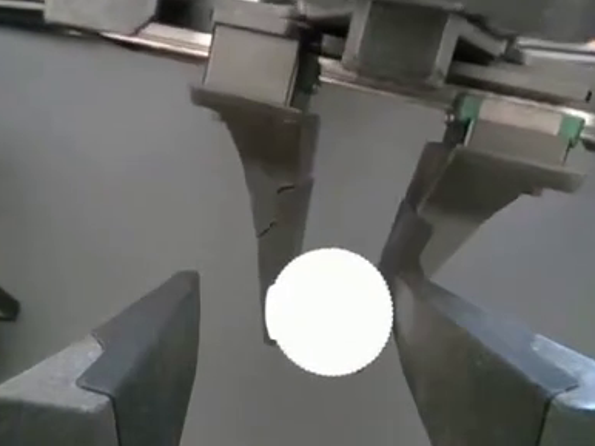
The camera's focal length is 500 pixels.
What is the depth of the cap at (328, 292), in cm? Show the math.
Real size ~ 2.9 cm
Opposite edges: (328, 247), (328, 375)
Apparent size = 375 - 247 = 128 px
Distance = focal length * real size / apparent size = 500 * 2.9 / 128 = 11.3 cm
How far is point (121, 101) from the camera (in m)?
0.38
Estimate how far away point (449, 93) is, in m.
0.13
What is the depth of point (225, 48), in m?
0.13
